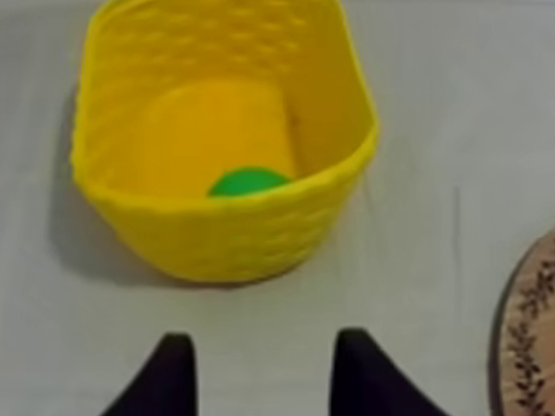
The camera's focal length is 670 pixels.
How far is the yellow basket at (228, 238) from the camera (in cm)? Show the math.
Actual span: about 19.8 cm
Edge pixels: (73, 127), (378, 127)
Span in pixels = 378 - 73 = 305 px
Depth = focal length * actual span / span in pixels = 670 * 19.8 / 305 = 43.5 cm
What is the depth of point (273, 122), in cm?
56.5
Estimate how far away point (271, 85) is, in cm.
57.4
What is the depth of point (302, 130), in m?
0.548
